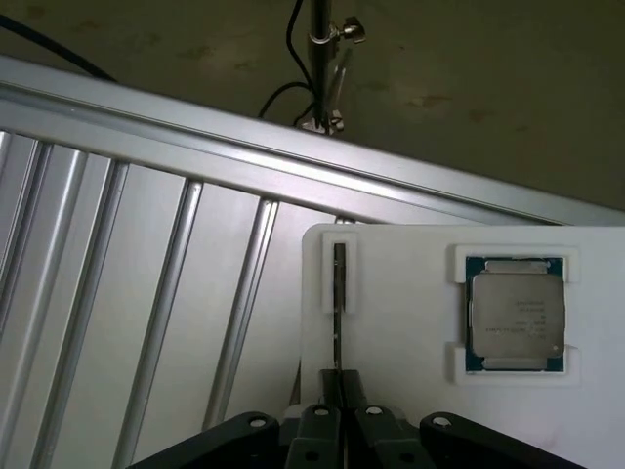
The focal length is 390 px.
Between the spot at (552, 246) and the upright rod at pixel (319, 59), what's closest to the camera? the spot at (552, 246)
The rail at pixel (293, 166) — depth? about 0.198 metres
Can you tell how far the memory stick at pixel (340, 283) is from the camera? about 0.182 metres
